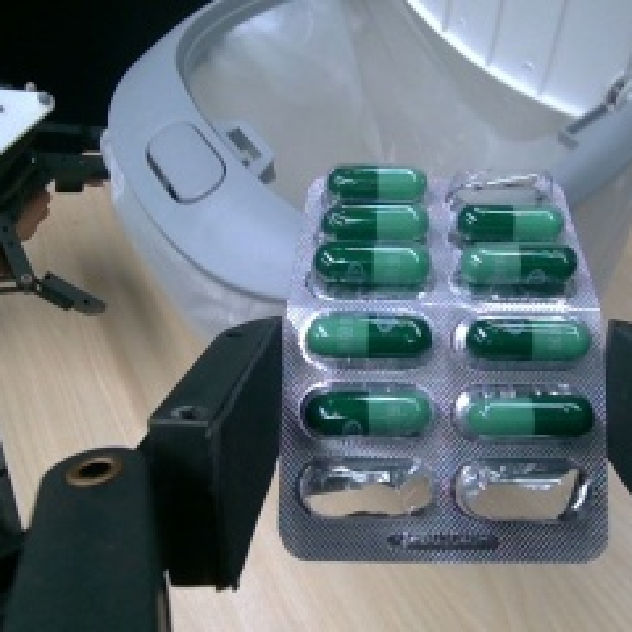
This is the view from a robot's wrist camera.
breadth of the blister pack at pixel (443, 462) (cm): 4.8
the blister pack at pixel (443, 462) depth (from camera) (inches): 3.3
